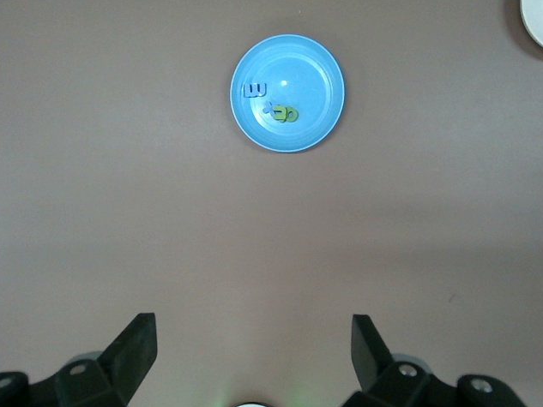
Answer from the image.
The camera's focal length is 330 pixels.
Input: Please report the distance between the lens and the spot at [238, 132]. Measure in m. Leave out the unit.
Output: 0.619
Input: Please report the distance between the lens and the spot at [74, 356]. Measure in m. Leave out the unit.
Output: 0.708
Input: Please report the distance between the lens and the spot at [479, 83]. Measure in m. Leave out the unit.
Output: 0.576
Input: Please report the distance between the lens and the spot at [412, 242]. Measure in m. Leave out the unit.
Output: 0.620
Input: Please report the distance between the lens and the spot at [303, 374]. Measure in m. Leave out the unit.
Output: 0.672
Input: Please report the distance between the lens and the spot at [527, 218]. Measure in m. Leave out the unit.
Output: 0.599
